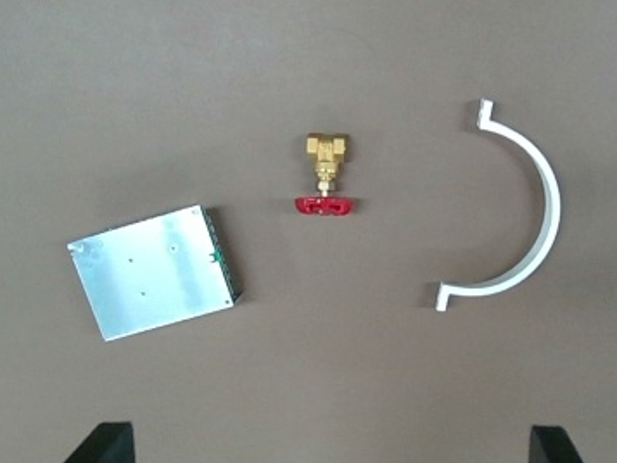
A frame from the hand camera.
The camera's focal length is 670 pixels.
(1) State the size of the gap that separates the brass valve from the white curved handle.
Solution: Around 11.3 cm
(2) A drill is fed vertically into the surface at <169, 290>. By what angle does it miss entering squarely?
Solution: Around 0°
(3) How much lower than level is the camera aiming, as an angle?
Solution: Around 76°
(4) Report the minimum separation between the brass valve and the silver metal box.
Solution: Around 9.9 cm
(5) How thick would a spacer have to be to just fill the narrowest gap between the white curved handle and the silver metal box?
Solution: Around 18.0 cm
